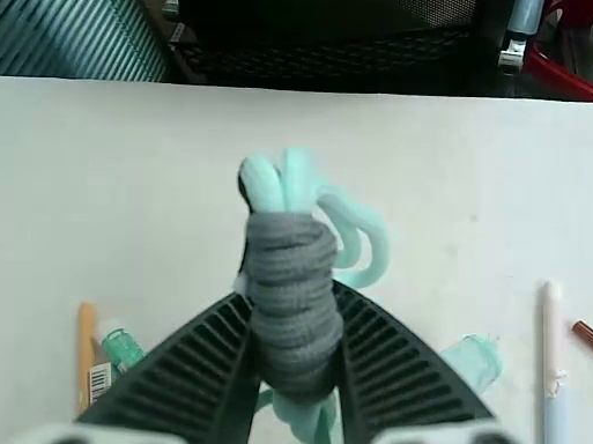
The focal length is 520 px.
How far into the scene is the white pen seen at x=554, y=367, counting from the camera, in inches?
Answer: 13.4
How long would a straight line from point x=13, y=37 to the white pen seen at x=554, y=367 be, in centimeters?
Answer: 91.9
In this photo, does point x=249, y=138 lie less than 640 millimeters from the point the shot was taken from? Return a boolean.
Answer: true
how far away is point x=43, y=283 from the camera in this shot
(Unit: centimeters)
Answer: 41.7
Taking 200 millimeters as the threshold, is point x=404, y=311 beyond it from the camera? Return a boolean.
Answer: true
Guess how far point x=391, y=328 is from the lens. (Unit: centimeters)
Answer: 11.4
